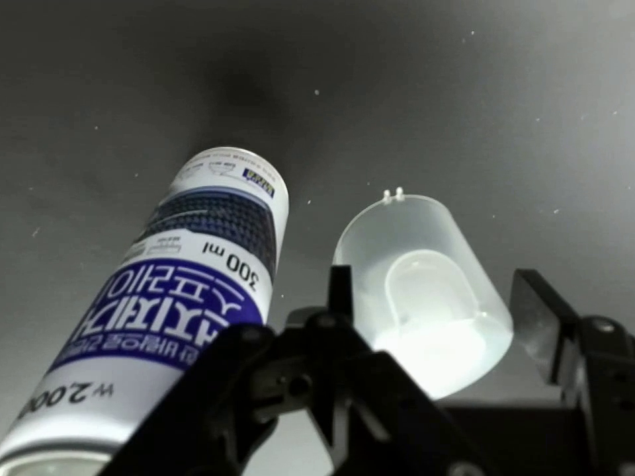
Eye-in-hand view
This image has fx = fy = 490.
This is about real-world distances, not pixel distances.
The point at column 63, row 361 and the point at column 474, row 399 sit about 30.9 centimetres from each other.
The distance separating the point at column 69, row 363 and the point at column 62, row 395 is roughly 1.1 centimetres.
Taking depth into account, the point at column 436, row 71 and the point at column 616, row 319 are 21.0 centimetres apart.
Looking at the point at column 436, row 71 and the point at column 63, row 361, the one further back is the point at column 436, row 71.
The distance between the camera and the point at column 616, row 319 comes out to 30.7 centimetres.
